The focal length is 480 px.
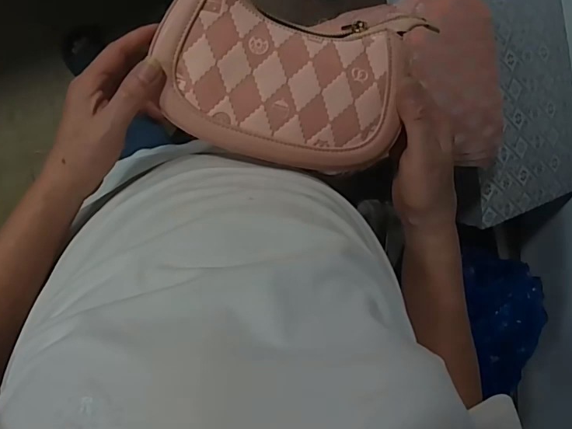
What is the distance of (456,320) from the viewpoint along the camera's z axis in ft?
1.285

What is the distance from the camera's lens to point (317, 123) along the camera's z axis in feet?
1.179

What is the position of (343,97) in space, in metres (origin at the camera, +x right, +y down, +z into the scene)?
(0.046, -0.088, 0.354)

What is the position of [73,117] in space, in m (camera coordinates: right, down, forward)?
(-0.155, -0.075, 0.326)

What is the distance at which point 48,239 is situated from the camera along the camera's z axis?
329 millimetres

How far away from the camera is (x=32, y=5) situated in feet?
3.460

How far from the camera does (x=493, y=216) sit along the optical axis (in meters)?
0.740

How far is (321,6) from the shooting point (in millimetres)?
766

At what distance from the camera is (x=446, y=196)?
0.379 metres

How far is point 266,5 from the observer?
0.736 metres

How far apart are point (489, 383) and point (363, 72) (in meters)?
0.657

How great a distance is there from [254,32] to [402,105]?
0.124 meters

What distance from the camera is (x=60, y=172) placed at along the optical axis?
0.323 metres

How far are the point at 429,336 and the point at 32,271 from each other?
0.326 m

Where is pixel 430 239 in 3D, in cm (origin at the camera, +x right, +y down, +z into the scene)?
(12.1, 1.9, 38.1)
